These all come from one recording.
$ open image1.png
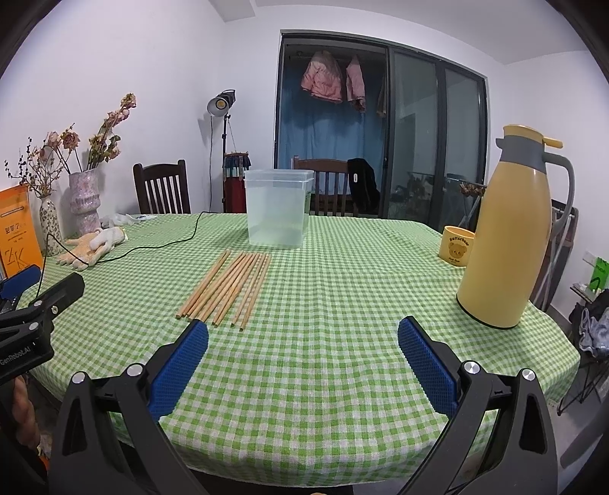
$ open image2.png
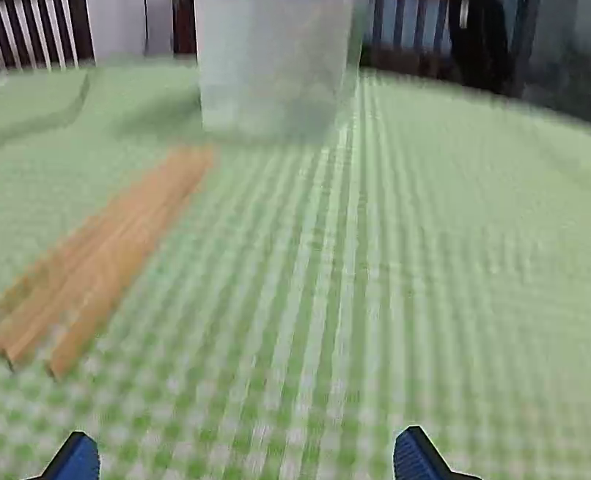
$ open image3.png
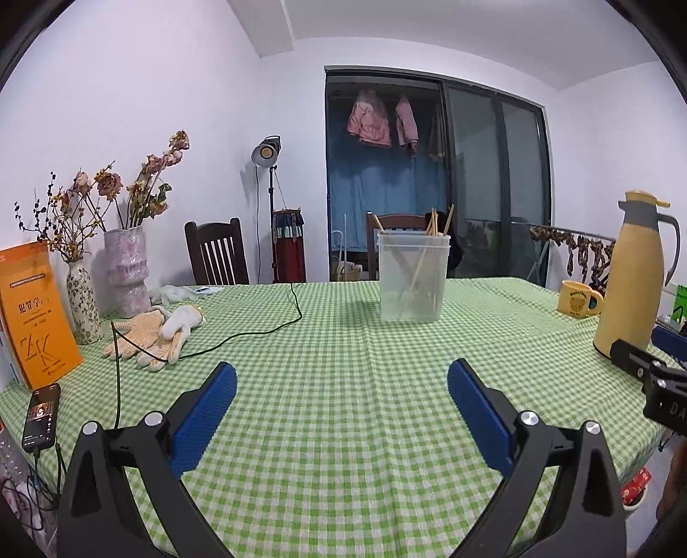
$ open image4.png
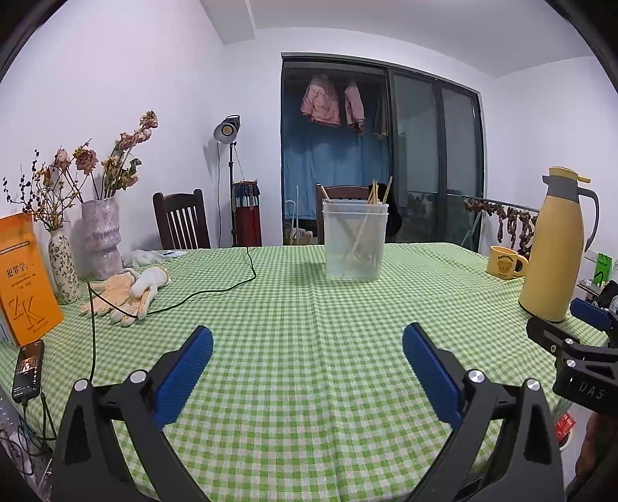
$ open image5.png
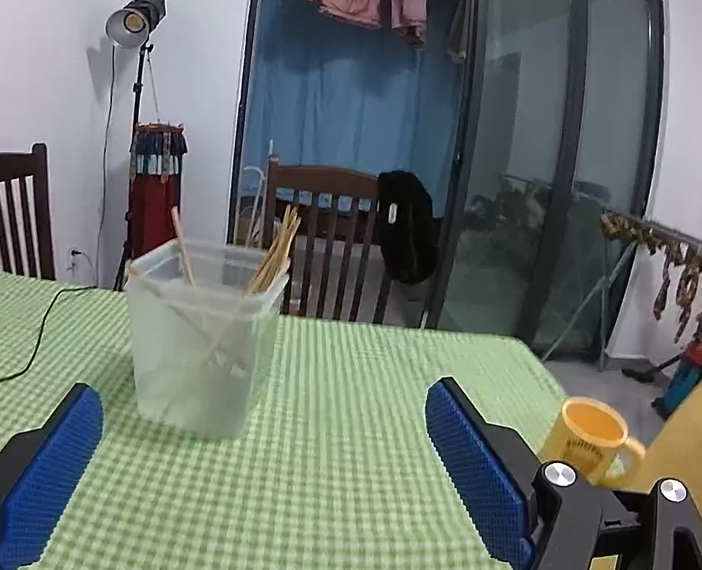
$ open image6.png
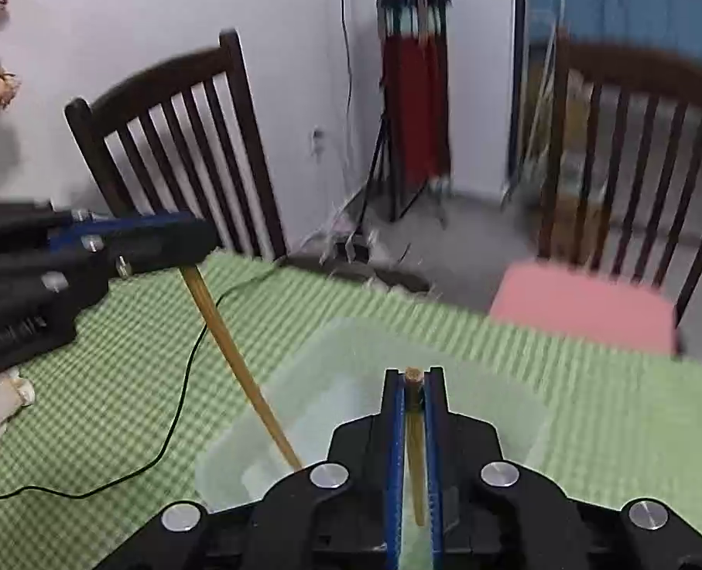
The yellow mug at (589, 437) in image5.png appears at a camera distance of 0.4 m.
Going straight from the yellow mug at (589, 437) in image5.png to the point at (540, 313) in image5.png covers 2.1 m.
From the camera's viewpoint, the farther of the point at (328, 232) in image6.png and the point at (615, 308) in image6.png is the point at (328, 232) in image6.png.
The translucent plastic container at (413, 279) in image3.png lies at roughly 0.5 m from the camera.
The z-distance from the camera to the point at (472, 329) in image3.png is 0.5 m.
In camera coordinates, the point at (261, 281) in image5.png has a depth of 0.5 m.
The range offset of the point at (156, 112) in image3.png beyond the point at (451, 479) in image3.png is 0.5 m.
